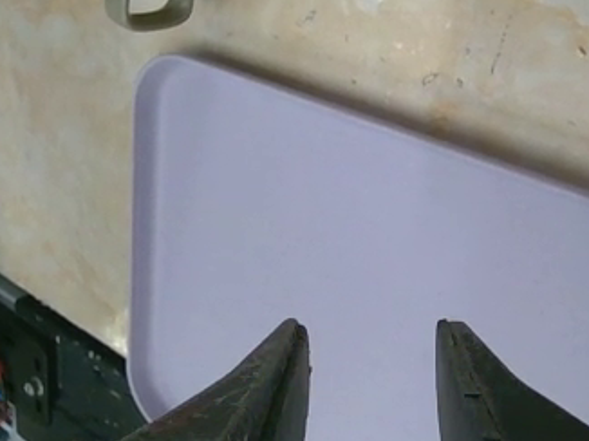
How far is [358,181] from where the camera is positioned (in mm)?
297

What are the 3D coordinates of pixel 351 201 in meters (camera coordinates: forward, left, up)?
(0.302, -0.025, 0.008)

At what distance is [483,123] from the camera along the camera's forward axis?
0.838 ft

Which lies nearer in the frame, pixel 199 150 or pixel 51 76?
pixel 199 150

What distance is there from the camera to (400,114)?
27.8 centimetres

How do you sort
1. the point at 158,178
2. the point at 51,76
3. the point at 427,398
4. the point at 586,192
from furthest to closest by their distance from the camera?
the point at 51,76
the point at 158,178
the point at 427,398
the point at 586,192

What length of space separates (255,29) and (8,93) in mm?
209

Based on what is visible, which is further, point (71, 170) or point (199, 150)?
point (71, 170)

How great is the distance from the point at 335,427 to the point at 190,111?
0.17 metres

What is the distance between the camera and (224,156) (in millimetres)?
344

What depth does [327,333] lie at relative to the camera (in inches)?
13.04

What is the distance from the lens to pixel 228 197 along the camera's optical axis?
1.150 ft

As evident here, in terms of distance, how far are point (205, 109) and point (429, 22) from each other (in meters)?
0.13

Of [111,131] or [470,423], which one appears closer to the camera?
[470,423]

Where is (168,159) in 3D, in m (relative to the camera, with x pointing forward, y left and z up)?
(0.370, 0.062, 0.030)

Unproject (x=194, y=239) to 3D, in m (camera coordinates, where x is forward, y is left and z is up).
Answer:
(0.374, 0.050, -0.010)

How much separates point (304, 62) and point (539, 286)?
13.4cm

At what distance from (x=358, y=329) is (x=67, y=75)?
0.724 ft

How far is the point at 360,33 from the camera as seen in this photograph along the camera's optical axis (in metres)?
0.28

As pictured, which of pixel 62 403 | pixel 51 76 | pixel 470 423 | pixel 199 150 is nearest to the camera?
pixel 470 423

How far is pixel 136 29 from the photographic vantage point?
11.74 inches

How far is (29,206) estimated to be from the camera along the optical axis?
1.554 ft

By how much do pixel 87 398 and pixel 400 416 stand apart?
251 mm
